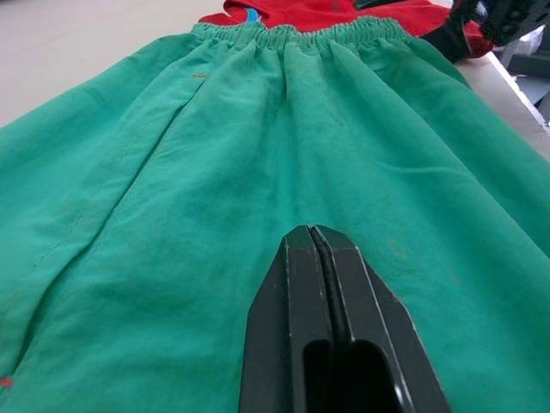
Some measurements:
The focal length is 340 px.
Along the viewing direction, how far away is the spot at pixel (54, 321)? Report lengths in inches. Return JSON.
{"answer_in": 3.1}
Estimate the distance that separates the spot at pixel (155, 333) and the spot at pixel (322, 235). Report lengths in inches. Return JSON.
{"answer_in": 1.8}
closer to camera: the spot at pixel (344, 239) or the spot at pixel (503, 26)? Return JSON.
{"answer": "spot at pixel (344, 239)"}
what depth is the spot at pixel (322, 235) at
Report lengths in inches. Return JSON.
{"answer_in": 3.1}
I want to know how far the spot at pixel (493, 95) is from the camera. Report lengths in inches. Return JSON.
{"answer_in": 8.7}
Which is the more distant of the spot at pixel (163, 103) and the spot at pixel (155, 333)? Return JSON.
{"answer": "spot at pixel (163, 103)"}
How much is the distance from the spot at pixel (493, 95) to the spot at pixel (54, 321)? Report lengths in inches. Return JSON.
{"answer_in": 10.4}
